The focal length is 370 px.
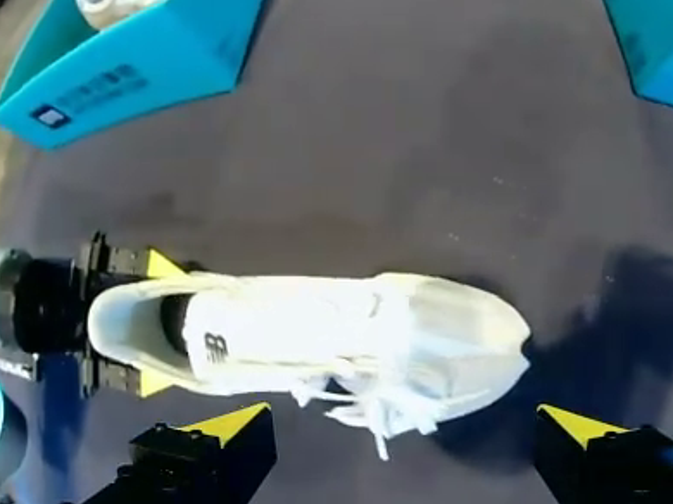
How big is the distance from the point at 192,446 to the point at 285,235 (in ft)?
0.78

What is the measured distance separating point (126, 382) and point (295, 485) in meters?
0.16

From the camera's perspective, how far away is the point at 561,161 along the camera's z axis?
0.842 feet

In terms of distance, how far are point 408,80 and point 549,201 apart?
0.16 meters

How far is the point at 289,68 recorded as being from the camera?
33.3 centimetres

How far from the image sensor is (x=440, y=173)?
27.9 cm

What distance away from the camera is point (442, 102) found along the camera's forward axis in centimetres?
28.9

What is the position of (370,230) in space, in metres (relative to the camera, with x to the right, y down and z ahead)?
(0.026, -0.017, 0.284)

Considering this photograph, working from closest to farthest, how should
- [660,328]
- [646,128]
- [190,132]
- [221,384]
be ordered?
1. [221,384]
2. [660,328]
3. [646,128]
4. [190,132]

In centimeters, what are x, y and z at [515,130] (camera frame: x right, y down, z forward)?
(14.7, -10.7, 27.0)

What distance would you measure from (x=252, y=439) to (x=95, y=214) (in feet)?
1.30

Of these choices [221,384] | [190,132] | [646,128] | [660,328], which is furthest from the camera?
[190,132]

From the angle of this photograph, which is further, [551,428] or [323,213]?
[323,213]

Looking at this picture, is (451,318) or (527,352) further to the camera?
(527,352)

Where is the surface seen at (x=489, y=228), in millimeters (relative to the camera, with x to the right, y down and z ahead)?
(117, -19, 263)

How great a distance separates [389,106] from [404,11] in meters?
0.13

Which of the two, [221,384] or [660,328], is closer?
[221,384]

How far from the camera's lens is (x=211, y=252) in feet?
1.03

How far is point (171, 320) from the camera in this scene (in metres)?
0.26

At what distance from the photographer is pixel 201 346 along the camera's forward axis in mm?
178

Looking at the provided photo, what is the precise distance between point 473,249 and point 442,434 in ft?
0.48

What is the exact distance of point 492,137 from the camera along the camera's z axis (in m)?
0.27

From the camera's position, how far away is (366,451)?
0.839 ft
